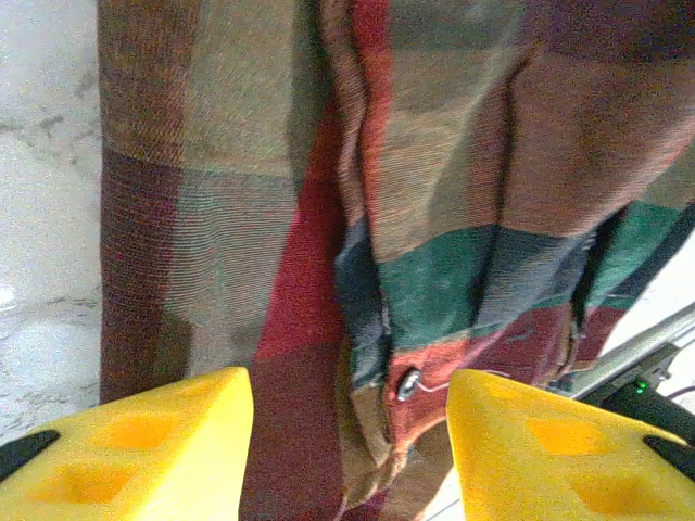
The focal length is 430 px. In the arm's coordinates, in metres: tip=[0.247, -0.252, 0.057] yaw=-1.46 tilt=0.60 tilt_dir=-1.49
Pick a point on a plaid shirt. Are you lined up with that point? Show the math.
Plaid shirt: pixel (434, 217)
Where the gripper would land, going straight down: (298, 330)
Offset right in the picture ≈ 0.040 m
Offset up in the picture ≈ 0.025 m
Picture right, in the arm's axes = (cos(yaw), sin(yaw)) = (cos(-1.46), sin(-1.46)) = (0.111, -0.994)
Picture up, in the arm's axes = (-sin(yaw), cos(yaw)) = (0.994, 0.111)
Move = offset right × picture right + offset up × picture up = 0.040 × (0.111, -0.994) + 0.025 × (0.994, 0.111) = (0.029, -0.037) m
Goal = tip + move = (0.247, -0.252) + (0.029, -0.037) = (0.276, -0.289) m
Distance to move = √(0.029² + (-0.037)²) = 0.047 m
Lined up (within 0.02 m)? 0.047 ≥ 0.02, so no
